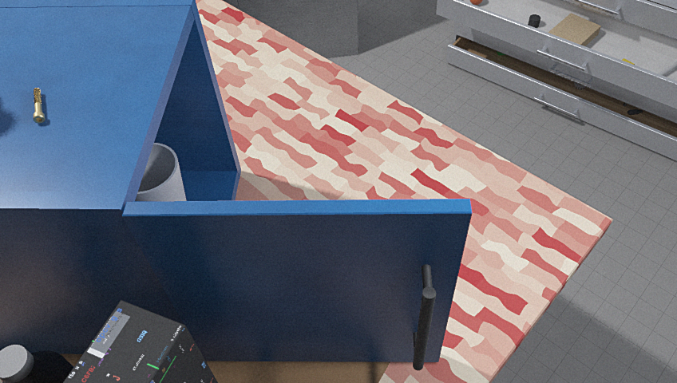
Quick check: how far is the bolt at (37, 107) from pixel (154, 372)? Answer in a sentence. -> Taking depth into account, the bolt at (37, 107) and pixel (154, 372) are 25.8 cm apart.
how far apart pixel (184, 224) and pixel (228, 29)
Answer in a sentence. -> The segment joining pixel (184, 224) and pixel (228, 29) has a length of 69.9 cm.
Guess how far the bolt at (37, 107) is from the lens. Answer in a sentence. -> From the viewpoint of this photo, the bolt at (37, 107) is 52.1 cm away.
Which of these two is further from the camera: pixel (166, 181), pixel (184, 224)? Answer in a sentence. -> Checking pixel (166, 181) against pixel (184, 224), the farther from the camera turns out to be pixel (166, 181).
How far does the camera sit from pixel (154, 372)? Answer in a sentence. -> The camera depth at pixel (154, 372) is 45.4 cm.
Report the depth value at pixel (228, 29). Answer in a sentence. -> Pixel (228, 29) sits 107.4 cm from the camera.
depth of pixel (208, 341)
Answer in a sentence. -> Pixel (208, 341) sits 63.1 cm from the camera.
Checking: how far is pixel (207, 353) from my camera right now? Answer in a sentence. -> Seen from the camera, pixel (207, 353) lies at a depth of 65.7 cm.
